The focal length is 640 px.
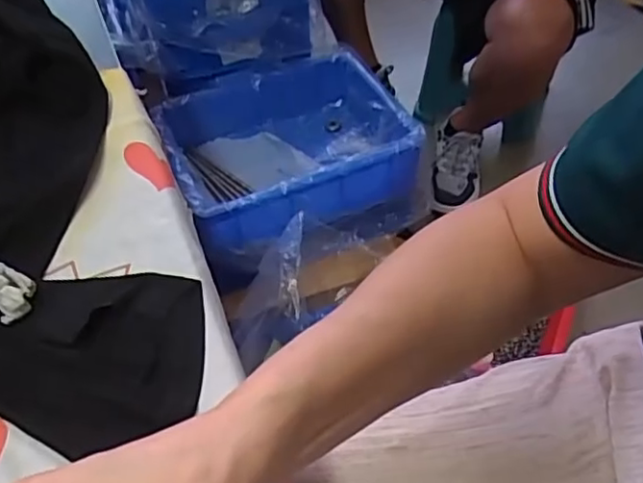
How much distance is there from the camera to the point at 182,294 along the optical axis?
1.125 feet

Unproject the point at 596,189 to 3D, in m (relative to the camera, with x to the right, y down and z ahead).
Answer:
(0.118, -0.022, 0.278)

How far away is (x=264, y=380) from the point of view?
0.791ft

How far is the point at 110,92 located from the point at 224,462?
1.092 ft

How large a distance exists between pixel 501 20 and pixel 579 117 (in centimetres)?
87.9

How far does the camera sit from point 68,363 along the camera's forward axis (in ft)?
1.023

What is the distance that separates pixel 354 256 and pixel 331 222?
0.269 ft

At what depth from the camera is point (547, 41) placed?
1.059m

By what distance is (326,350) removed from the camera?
25.9 centimetres

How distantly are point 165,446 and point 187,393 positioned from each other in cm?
9.5

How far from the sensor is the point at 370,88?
3.850ft

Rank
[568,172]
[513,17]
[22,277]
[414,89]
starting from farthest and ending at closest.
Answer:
1. [414,89]
2. [513,17]
3. [22,277]
4. [568,172]

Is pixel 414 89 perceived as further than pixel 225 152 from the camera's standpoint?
Yes

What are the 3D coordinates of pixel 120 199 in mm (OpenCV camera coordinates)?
(-122, -25, 389)

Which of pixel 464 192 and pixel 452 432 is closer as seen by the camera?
pixel 452 432

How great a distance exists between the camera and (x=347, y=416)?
0.262m

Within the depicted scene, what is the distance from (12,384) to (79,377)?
3.2cm

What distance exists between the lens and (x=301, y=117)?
1286mm

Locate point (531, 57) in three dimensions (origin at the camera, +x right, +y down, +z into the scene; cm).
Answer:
(34.8, -30.6, 107.6)

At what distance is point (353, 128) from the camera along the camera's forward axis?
4.084 feet

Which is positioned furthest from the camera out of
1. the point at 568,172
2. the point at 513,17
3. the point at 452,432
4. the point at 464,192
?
the point at 464,192

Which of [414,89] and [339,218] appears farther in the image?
[414,89]

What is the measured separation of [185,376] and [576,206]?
19.7 centimetres
